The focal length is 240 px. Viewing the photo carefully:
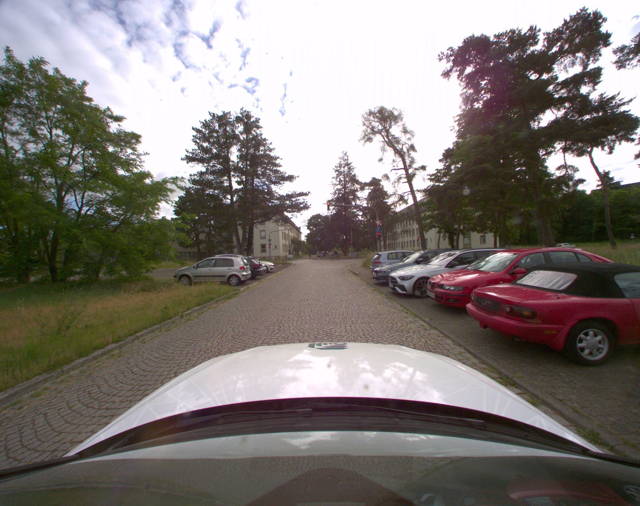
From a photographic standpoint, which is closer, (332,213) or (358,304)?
(358,304)

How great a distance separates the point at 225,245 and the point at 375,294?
58829 millimetres

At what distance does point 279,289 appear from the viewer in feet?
33.9

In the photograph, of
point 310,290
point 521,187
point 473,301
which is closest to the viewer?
point 473,301

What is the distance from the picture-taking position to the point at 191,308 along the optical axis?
714 cm

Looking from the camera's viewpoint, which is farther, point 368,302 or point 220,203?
point 220,203

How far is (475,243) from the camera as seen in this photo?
202 feet

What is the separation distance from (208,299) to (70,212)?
9577mm

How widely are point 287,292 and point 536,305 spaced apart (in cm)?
760

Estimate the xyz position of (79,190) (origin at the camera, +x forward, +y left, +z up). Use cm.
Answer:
(1044, 1069, 264)

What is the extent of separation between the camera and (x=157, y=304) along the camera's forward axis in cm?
763

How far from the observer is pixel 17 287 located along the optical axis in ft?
32.3

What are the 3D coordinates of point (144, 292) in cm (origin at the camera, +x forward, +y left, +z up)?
(1007, 756, -169)

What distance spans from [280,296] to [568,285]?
7.29 metres

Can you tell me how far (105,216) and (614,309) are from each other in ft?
48.5

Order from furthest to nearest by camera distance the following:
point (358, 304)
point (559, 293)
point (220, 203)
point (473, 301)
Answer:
point (220, 203), point (358, 304), point (473, 301), point (559, 293)

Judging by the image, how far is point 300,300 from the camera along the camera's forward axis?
7.71 m

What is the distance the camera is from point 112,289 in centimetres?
1002

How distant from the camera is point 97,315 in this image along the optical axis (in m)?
6.51

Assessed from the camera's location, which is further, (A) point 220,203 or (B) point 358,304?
(A) point 220,203

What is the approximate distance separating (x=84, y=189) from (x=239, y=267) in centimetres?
719

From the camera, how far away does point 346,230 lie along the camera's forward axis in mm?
53546

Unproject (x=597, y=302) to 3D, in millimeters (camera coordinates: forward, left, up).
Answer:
(3116, -3551, -646)
